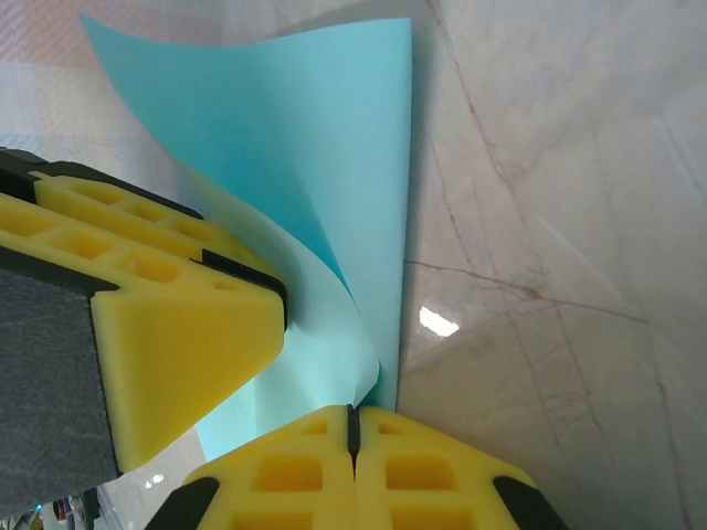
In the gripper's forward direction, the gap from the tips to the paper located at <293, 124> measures 0.022m.
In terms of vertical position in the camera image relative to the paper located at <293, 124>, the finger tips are further down.
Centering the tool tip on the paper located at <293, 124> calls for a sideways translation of 0.012m left.
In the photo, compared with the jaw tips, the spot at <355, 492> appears lower.
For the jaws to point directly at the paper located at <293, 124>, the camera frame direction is up.
